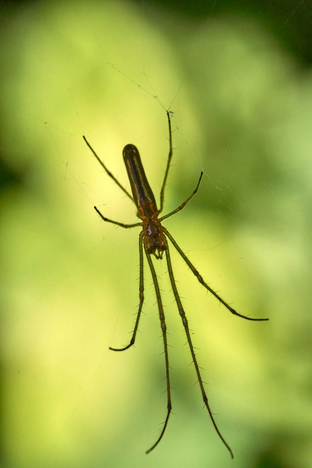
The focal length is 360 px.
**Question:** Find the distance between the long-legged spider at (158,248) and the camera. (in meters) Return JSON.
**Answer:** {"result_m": 0.044}

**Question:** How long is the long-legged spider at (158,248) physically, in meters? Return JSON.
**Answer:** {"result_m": 0.040}

